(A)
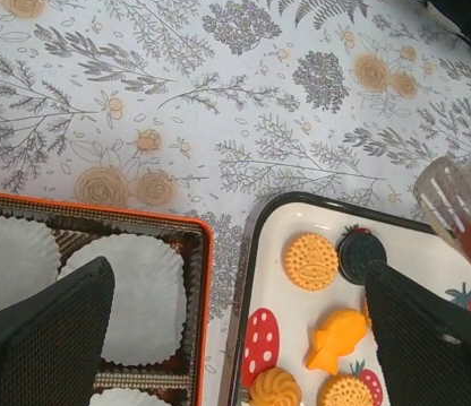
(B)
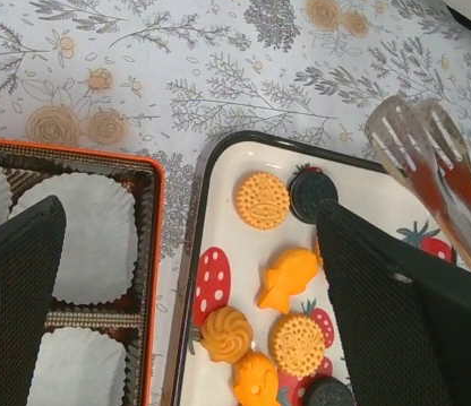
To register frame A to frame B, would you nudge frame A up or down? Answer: Up
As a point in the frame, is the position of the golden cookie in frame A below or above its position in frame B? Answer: Below
